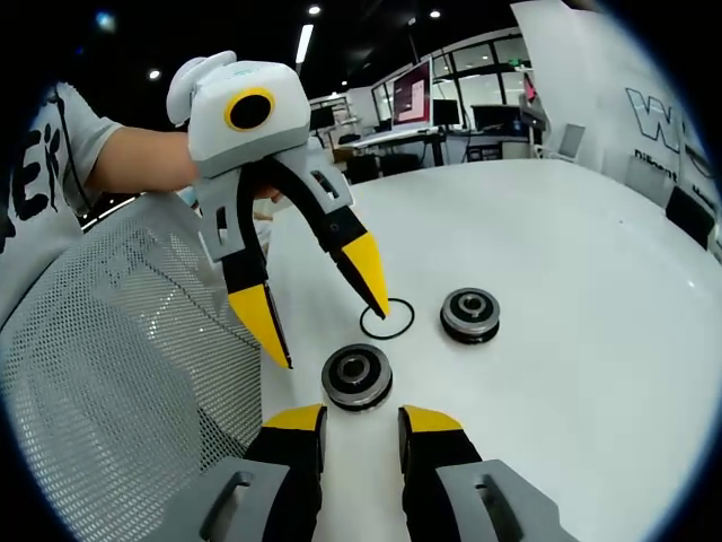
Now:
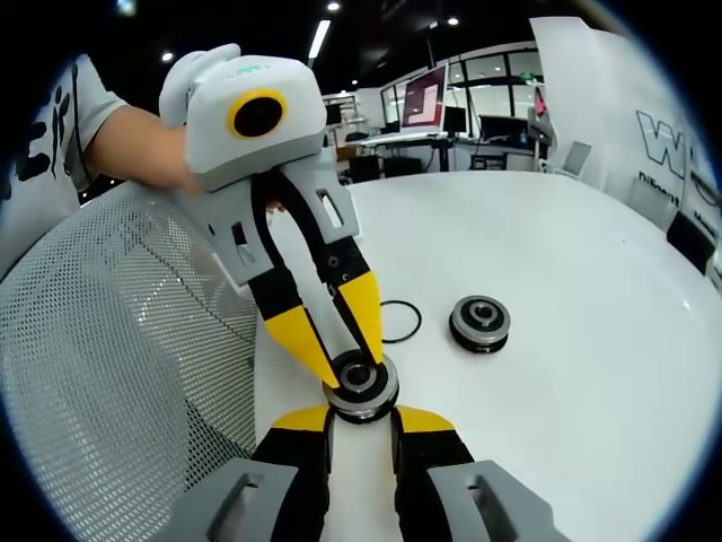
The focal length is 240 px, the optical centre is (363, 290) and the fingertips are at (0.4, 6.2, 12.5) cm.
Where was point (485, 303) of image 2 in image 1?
[474, 294]
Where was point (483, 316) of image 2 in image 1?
[472, 308]
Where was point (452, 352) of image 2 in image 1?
[444, 345]
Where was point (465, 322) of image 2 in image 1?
[454, 315]
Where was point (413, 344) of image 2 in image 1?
[406, 339]
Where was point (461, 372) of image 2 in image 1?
[453, 363]
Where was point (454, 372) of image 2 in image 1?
[446, 363]
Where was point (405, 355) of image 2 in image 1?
[399, 349]
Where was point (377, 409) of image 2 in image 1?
[372, 398]
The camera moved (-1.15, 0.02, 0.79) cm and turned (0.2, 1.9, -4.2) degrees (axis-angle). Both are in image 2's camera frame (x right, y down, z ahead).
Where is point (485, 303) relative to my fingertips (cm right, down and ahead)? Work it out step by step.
Same point in image 1: (474, 294)
Lens distortion: too large to triangulate
Depth by eye ≈ 14.5 cm
Right of the camera ≈ 8.1 cm
Down from the camera ≈ 0.9 cm
Offset = (right, down, depth) - fingertips = (8.1, 0.9, 14.5) - (0.4, 6.2, 12.5) = (7.7, -5.3, 2.0) cm
If I closed now, would that point be between the fingertips? no
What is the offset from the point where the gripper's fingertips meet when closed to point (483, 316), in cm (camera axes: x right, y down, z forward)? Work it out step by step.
Same point in image 1: (472, 308)
Lens distortion: too large to triangulate
Depth by eye ≈ 14.1 cm
Right of the camera ≈ 7.8 cm
Down from the camera ≈ 1.7 cm
Offset = (right, down, depth) - fingertips = (7.8, 1.7, 14.1) - (0.4, 6.2, 12.5) = (7.4, -4.5, 1.6) cm
If I closed now, would that point be between the fingertips? no
